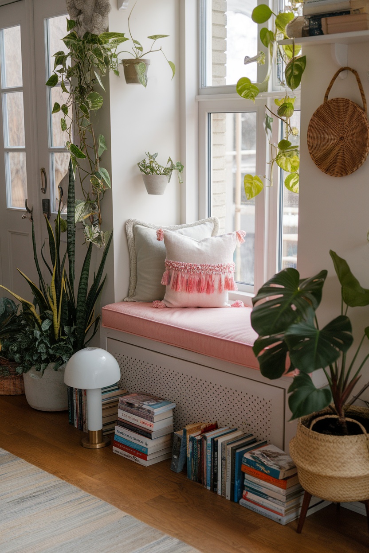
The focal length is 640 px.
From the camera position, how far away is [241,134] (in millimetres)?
3506

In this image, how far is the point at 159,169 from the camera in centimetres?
355

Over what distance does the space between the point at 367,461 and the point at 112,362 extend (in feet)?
4.35

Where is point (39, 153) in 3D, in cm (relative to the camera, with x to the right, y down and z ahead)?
(-94, -79, 412)

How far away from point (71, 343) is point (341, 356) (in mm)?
1524

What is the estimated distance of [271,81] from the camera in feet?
10.6

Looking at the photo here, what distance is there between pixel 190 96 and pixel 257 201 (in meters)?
0.79

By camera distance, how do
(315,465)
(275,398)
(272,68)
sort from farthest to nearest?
(272,68), (275,398), (315,465)

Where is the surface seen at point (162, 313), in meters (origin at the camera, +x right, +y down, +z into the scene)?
(-0.11, 0.19, 3.24)

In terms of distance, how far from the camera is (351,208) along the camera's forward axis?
2463 mm

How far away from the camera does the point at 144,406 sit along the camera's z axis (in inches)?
117

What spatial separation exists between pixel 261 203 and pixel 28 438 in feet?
5.61

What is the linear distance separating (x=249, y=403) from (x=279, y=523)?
0.52m

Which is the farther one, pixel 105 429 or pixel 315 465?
pixel 105 429

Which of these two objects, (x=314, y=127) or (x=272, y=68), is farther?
(x=272, y=68)

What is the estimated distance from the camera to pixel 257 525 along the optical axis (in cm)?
246

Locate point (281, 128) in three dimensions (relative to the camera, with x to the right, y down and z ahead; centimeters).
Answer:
(50, -76, 327)

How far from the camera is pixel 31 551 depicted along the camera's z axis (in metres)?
2.30

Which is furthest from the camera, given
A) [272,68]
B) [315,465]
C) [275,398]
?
[272,68]

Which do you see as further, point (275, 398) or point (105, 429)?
point (105, 429)

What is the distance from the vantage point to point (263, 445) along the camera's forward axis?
2.70m

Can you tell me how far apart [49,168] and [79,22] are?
1.04 metres

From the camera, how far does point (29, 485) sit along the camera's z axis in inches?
109
